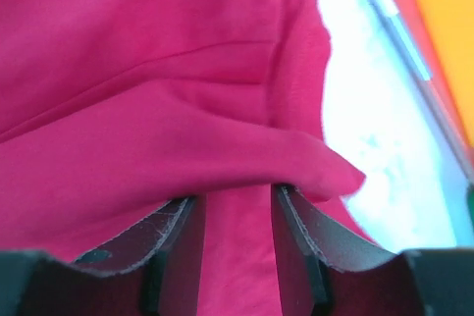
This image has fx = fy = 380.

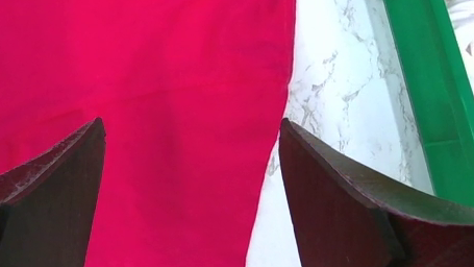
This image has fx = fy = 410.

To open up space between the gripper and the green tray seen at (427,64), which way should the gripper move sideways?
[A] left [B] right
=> A
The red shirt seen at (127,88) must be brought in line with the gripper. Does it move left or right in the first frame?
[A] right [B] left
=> A
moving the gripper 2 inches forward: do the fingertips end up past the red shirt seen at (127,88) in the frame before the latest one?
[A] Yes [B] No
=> A
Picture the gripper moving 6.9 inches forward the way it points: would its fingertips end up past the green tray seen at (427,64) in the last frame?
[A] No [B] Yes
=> B
